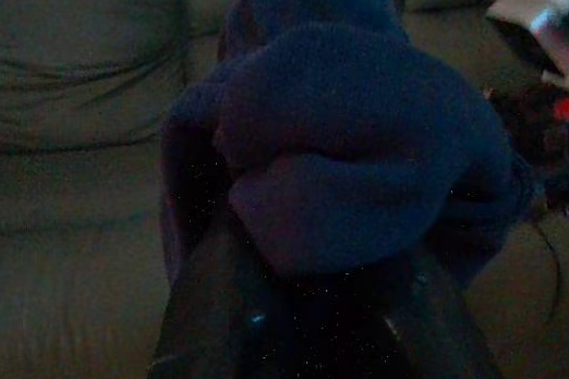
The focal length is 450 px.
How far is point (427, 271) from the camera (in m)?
0.062
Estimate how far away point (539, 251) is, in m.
0.652
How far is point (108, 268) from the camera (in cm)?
59.2
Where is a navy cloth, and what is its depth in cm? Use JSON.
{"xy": [350, 148], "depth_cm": 6.1}
